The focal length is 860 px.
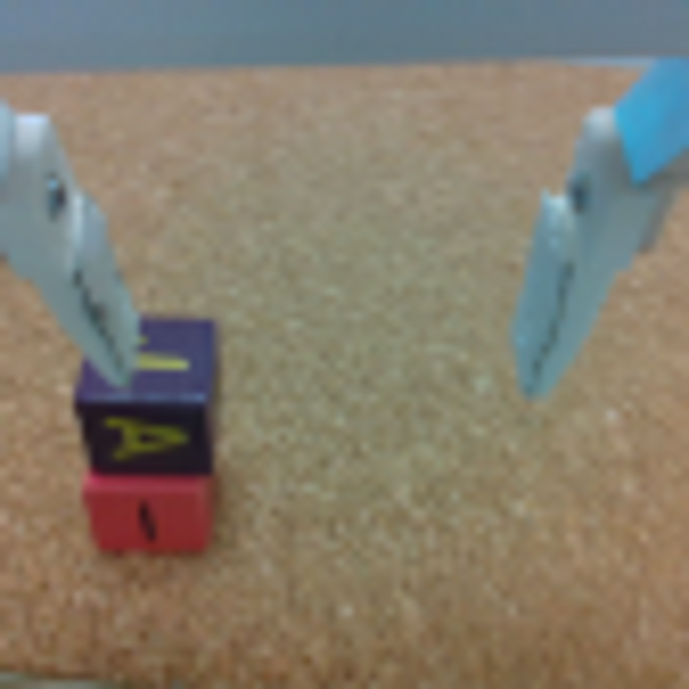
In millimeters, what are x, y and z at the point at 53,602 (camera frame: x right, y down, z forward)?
(-90, 78, 263)

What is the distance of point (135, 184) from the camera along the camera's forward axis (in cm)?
41.3

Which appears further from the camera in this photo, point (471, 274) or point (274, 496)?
point (471, 274)

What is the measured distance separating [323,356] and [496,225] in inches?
4.68

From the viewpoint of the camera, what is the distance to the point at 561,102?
483 millimetres

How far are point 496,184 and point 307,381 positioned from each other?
6.35 inches

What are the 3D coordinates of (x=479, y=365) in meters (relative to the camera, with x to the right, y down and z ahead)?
(0.050, 0.008, 0.342)

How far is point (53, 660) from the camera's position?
0.251m

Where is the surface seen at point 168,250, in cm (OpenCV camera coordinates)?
(-8.1, -4.2, 38.0)

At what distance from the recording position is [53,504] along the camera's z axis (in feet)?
0.940

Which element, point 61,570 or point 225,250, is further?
point 225,250

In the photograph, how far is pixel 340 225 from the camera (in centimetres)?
39.9

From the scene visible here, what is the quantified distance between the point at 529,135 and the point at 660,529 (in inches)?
9.47

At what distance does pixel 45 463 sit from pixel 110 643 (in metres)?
0.072

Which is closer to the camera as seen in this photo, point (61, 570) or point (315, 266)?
point (61, 570)

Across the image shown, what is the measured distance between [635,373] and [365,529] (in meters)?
0.132

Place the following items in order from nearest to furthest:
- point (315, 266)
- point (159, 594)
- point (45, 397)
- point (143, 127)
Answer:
point (159, 594)
point (45, 397)
point (315, 266)
point (143, 127)

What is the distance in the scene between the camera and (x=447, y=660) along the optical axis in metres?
0.257

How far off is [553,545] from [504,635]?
3.8cm

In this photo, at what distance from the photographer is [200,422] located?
9.50 inches

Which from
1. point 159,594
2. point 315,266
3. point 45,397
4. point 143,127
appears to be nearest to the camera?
point 159,594

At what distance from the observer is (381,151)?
443mm

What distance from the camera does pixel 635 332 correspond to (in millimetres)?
359
